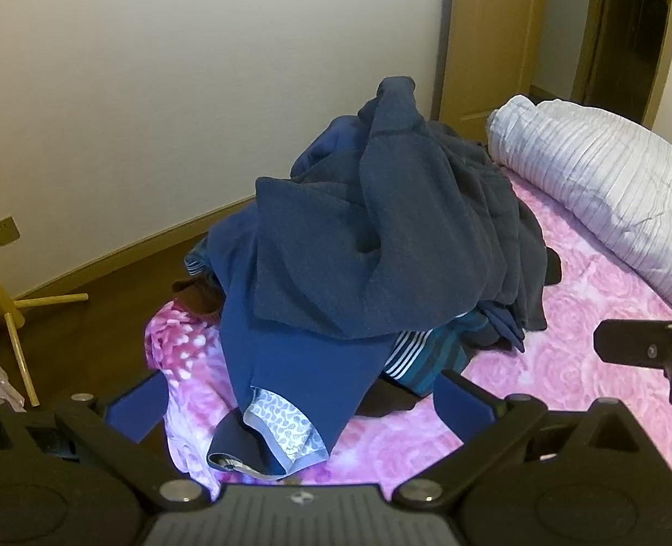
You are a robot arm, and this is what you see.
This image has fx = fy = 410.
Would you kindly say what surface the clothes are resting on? A pink, rose-patterned bed cover
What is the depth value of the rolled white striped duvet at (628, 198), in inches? 21.5 inches
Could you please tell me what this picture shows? A heap of dark clothes, mostly navy and grey, lies on a pink floral bed cover, with a white striped bundle of bedding behind it and a black gripper in the foreground.
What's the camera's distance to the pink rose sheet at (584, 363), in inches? 17.9 inches
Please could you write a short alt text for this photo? A robot gripper faces a pile of dark laundry on a bed.
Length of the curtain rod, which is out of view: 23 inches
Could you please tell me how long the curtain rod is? The curtain rod is 23 inches long.
